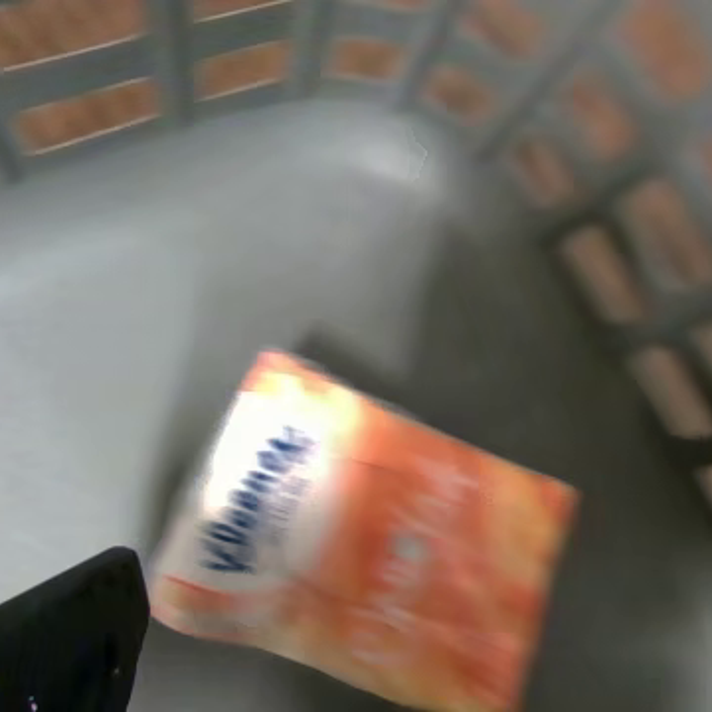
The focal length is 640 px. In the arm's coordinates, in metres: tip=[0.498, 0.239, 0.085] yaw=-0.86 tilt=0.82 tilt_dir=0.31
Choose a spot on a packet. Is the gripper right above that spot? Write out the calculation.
Packet: at (360, 546)
Going straight down, the gripper lands at: (377, 574)
Gap right in the picture ≈ -0.004 m
Gap up in the picture ≈ 0.005 m
Picture right, in the arm's axes = (cos(yaw), sin(yaw)) = (cos(-0.86), sin(-0.86)) = (0.652, -0.758)
Picture up, in the arm's axes = (-sin(yaw), cos(yaw)) = (0.758, 0.652)
Move = gap right × picture right + gap up × picture up = -0.004 × (0.652, -0.758) + 0.005 × (0.758, 0.652) = (0.001, 0.006) m
Goal = tip + move = (0.498, 0.239) + (0.001, 0.006) = (0.499, 0.245) m
Length of the move = √(0.001² + 0.006²) = 0.006 m
Lined up (within 0.02 m)? 0.006 < 0.02, so yes
